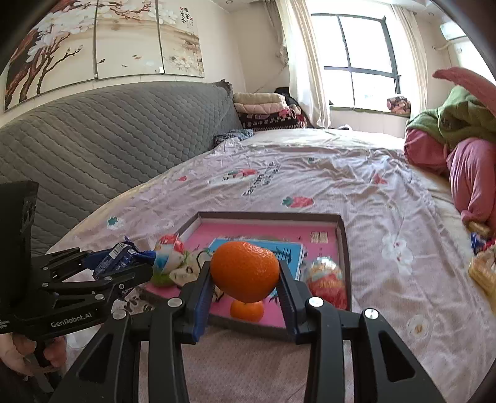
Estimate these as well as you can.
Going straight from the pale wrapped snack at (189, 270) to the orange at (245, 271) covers 15.3 cm.
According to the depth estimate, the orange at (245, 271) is 9.4 cm from the camera.
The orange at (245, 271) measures 3.9 cm across.
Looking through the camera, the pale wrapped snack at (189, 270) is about 22.5 cm away.
